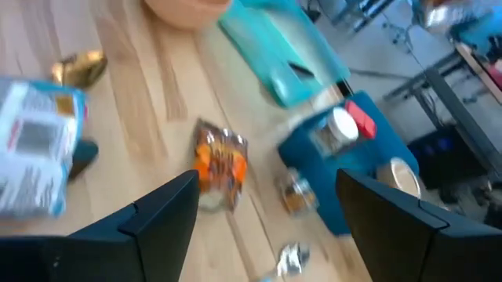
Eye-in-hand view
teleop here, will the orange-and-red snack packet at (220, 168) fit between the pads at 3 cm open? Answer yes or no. no
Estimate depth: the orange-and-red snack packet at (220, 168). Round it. roughly 30 cm
